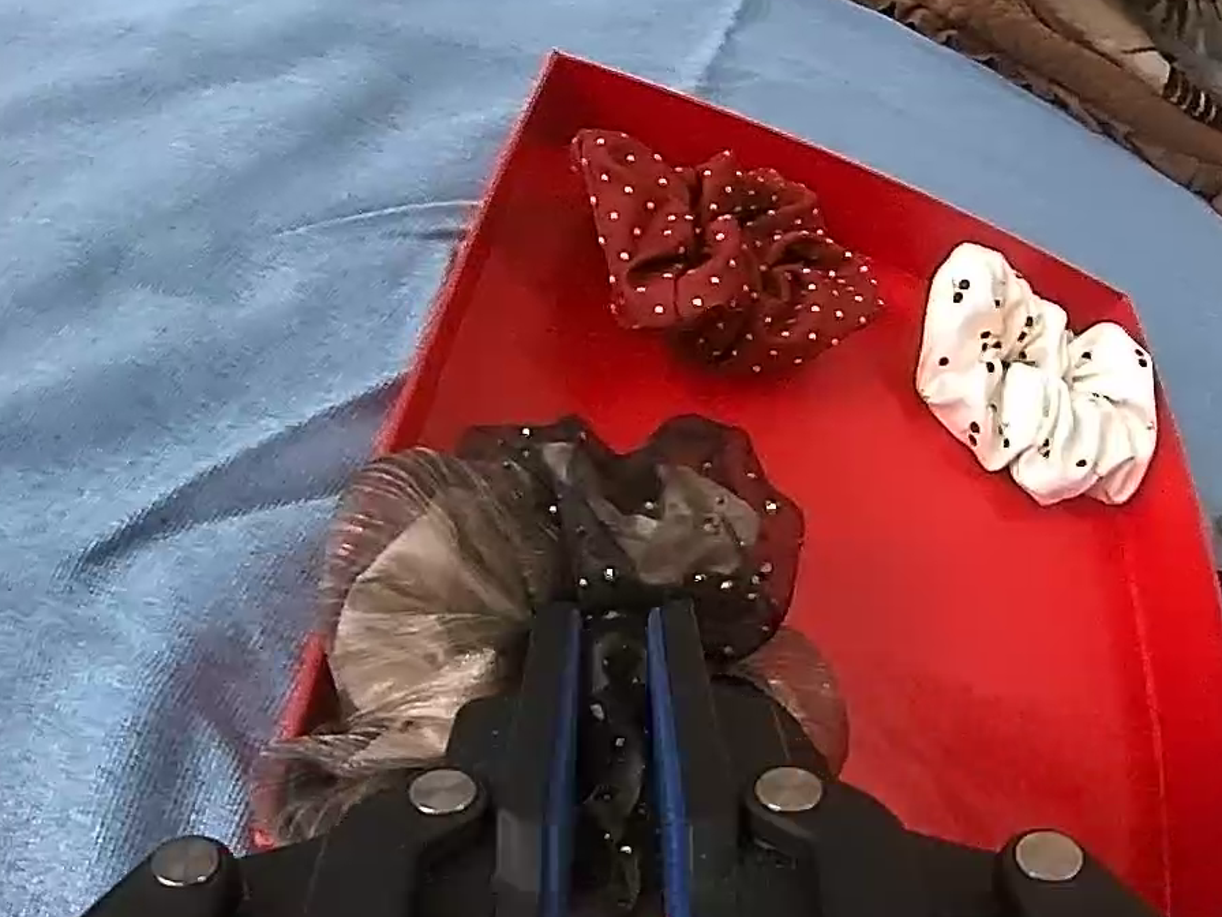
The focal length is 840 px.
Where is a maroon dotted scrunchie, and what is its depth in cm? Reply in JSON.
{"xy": [720, 259], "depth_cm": 19.9}
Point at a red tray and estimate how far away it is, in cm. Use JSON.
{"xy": [1034, 723], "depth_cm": 19.5}
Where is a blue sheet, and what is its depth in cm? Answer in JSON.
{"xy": [11, 314], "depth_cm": 17.3}
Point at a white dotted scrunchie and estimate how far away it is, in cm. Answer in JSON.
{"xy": [1041, 375], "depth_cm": 23.9}
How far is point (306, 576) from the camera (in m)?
0.163
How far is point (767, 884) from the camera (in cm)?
6.8
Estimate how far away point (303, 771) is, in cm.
10.0
